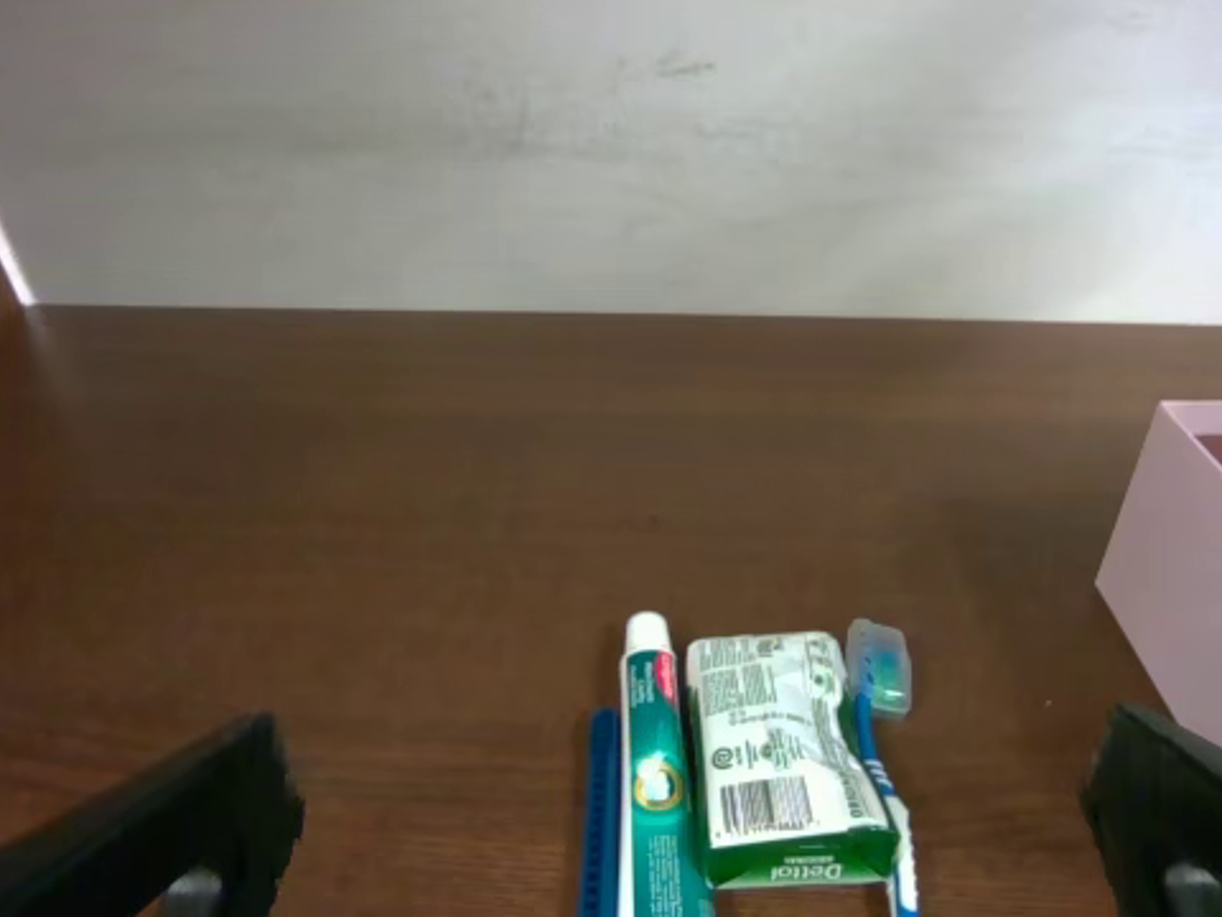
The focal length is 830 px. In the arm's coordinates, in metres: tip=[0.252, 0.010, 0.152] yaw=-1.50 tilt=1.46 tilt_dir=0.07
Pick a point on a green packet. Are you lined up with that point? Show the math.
Green packet: at (795, 829)
Going straight down, the gripper lands: below the image
Gap right in the image: about 0.029 m
Gap up in the image: about 0.080 m
Image right, in the arm's axes = (cos(yaw), sin(yaw)) = (cos(-1.50), sin(-1.50)) = (0.071, -0.997)
Image up, in the arm's axes = (-sin(yaw), cos(yaw)) = (0.997, 0.071)
Move = gap right * image right + gap up * image up = 0.029 * (0.071, -0.997) + 0.080 * (0.997, 0.071) = (0.082, -0.023) m
Target = tip + move = (0.252, 0.010) + (0.082, -0.023) = (0.334, -0.013) m
Length of the move = sqrt(0.082^2 + (-0.023)^2) = 0.085 m
Lined up (within 0.02 m)? 0.085 >= 0.02, so no
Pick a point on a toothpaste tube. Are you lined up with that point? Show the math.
Toothpaste tube: at (650, 711)
Going straight down, the gripper lands: below the image
Gap right in the image: about -0.016 m
Gap up in the image: about 0.130 m
Image right, in the arm's axes = (cos(yaw), sin(yaw)) = (cos(-1.50), sin(-1.50)) = (0.071, -0.997)
Image up, in the arm's axes = (-sin(yaw), cos(yaw)) = (0.997, 0.071)
Move = gap right * image right + gap up * image up = -0.016 * (0.071, -0.997) + 0.130 * (0.997, 0.071) = (0.128, 0.025) m
Target = tip + move = (0.252, 0.010) + (0.128, 0.025) = (0.380, 0.035) m
Length of the move = sqrt(0.128^2 + 0.025^2) = 0.130 m
Lined up (within 0.02 m)? 0.130 >= 0.02, so no
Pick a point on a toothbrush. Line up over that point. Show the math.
Toothbrush: at (877, 645)
Going straight down, the gripper lands: below the image
Gap right in the image: about 0.069 m
Gap up in the image: about 0.172 m
Image right, in the arm's axes = (cos(yaw), sin(yaw)) = (cos(-1.50), sin(-1.50)) = (0.071, -0.997)
Image up, in the arm's axes = (-sin(yaw), cos(yaw)) = (0.997, 0.071)
Move = gap right * image right + gap up * image up = 0.069 * (0.071, -0.997) + 0.172 * (0.997, 0.071) = (0.176, -0.057) m
Target = tip + move = (0.252, 0.010) + (0.176, -0.057) = (0.428, -0.047) m
Length of the move = sqrt(0.176^2 + (-0.057)^2) = 0.185 m
Lined up before moving (within 0.02 m)? 0.185 >= 0.02, so no
